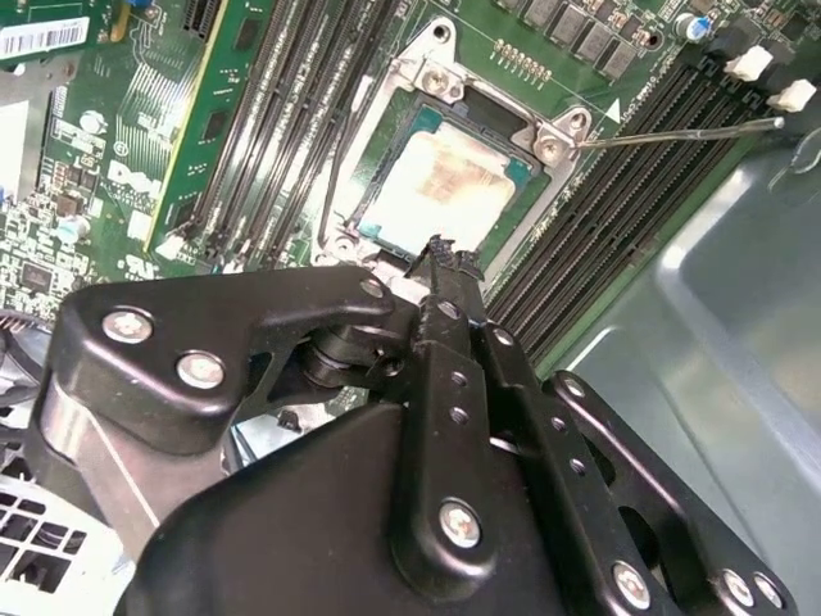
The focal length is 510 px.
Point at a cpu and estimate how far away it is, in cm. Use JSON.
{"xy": [443, 180], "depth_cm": 18.1}
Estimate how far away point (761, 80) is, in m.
0.16
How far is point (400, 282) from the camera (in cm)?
15.0
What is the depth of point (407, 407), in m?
0.09
